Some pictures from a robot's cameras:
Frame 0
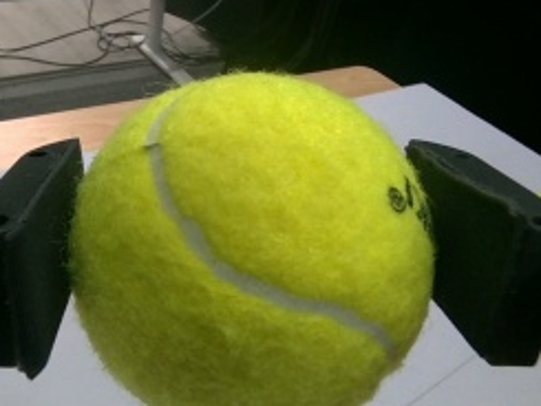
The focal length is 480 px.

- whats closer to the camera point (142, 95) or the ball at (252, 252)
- The ball at (252, 252)
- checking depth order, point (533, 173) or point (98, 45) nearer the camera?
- Point (533, 173)
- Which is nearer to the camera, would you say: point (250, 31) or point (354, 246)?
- Point (354, 246)
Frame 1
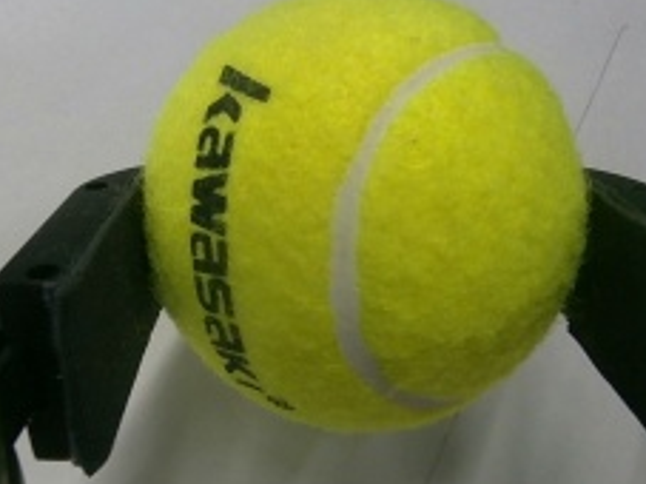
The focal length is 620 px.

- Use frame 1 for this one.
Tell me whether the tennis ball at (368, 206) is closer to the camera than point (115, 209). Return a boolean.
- True
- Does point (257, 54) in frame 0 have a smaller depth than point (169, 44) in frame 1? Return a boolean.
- False
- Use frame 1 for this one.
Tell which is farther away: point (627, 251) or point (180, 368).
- Point (180, 368)
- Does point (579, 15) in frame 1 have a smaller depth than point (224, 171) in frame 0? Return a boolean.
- False
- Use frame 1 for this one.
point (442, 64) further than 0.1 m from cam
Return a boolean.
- False
